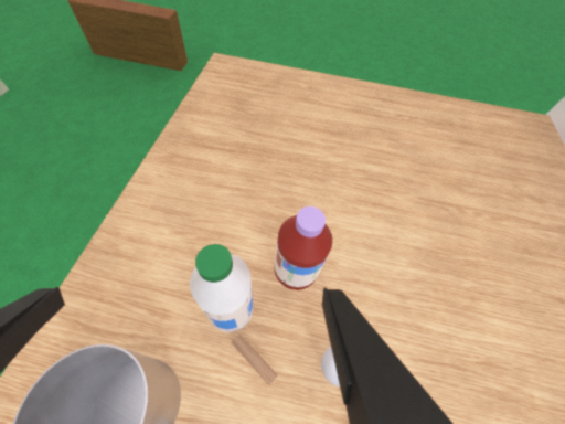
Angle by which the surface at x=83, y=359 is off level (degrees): 90
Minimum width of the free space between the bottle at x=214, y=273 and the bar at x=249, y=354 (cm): 0.6
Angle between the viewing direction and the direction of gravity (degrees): 33
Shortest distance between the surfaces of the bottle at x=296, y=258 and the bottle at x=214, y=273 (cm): 4.5
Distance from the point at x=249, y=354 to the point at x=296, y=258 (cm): 13.6
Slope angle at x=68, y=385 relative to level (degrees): 90
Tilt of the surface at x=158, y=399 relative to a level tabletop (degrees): 90
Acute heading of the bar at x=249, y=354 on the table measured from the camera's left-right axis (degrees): 43
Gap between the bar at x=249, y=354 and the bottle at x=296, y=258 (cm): 8.5
